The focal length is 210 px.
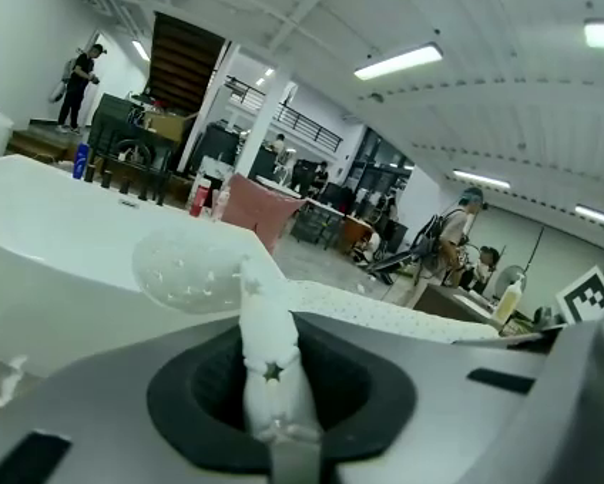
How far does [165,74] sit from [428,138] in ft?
17.657

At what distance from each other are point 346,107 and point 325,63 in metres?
0.933

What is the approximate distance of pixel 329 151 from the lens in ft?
15.056

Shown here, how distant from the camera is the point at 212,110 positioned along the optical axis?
3317mm

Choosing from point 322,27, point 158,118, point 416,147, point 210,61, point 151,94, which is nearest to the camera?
point 322,27

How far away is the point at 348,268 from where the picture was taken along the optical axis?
12.204 ft

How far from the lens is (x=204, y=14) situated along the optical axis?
5.986 feet

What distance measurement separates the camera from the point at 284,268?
250.5 cm

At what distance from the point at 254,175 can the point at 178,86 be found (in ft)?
8.305

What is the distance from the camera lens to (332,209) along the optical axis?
3.983m

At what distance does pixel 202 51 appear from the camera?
2571 millimetres

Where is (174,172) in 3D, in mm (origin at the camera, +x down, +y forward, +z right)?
(-1026, 2817, -1940)

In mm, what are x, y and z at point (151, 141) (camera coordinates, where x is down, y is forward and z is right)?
(-1221, 2103, -1864)

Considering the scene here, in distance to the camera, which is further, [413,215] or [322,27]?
[413,215]

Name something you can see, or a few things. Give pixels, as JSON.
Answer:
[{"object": "mat", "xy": [376, 311]}]

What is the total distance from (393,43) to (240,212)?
2.535 meters

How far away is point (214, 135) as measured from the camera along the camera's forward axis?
9.253 feet

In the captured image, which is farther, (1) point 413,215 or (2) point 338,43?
(1) point 413,215
